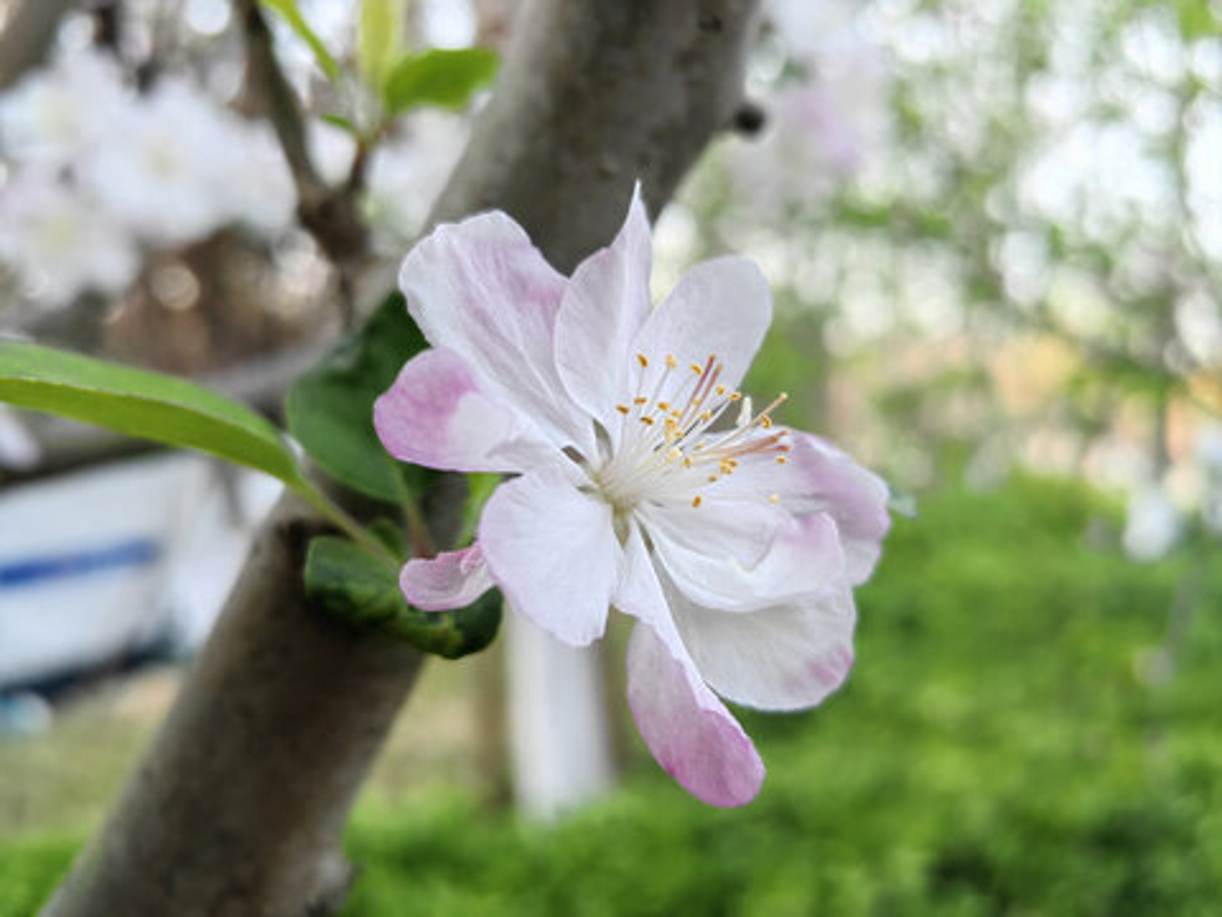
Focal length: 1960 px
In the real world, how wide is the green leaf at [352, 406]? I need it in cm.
The true width of the green leaf at [352, 406] is 1.6cm.
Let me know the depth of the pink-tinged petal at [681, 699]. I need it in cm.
In this image, the depth of the pink-tinged petal at [681, 699] is roughly 13.6cm.
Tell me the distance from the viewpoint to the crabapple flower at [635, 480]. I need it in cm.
The estimated depth of the crabapple flower at [635, 480] from the camera is 15.1cm.
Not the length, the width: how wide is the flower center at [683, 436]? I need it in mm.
The physical width of the flower center at [683, 436] comes out to 12mm.
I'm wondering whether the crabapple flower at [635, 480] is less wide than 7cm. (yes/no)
yes
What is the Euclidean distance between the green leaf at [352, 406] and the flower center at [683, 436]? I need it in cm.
From the green leaf at [352, 406] to the flower center at [683, 436] it is 2.8cm.
